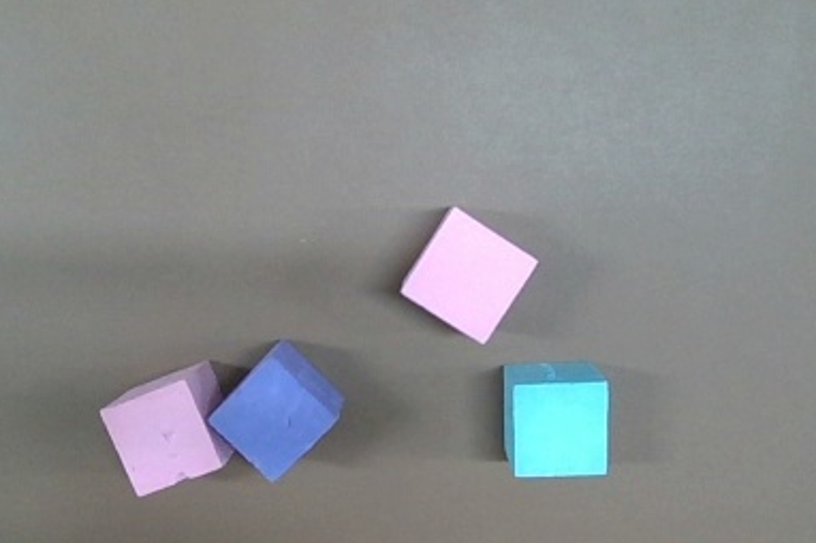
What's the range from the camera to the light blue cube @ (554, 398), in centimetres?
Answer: Somewhere near 50.8 cm.
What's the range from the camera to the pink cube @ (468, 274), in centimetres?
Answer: Somewhere near 48.7 cm.
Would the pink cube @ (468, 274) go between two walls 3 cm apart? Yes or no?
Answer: no
